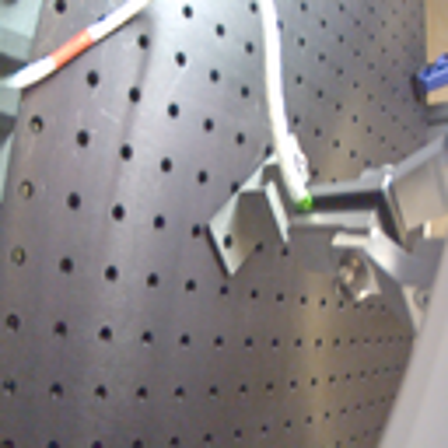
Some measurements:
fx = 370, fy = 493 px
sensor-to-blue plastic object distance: 0.37 m
